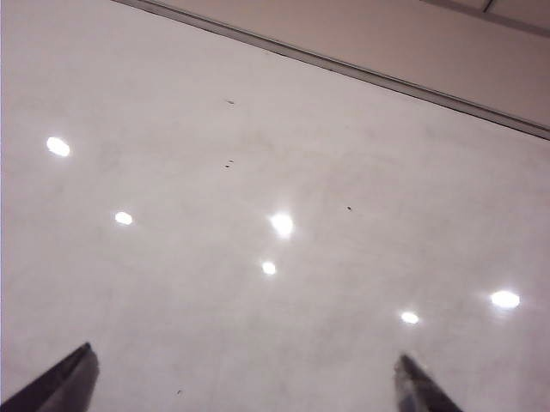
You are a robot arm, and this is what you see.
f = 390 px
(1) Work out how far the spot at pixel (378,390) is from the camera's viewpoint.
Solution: Estimated at 0.332m.
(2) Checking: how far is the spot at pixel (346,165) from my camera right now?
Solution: Looks like 0.390m.
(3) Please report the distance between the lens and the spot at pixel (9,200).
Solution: The depth is 0.348m.
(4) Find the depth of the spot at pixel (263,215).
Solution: The depth is 0.365m.
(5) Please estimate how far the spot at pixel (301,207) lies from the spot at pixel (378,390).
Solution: I'd say 0.171m.
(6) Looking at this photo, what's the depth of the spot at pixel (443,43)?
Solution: The depth is 0.451m.
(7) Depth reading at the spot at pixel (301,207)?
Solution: Approximately 0.372m.
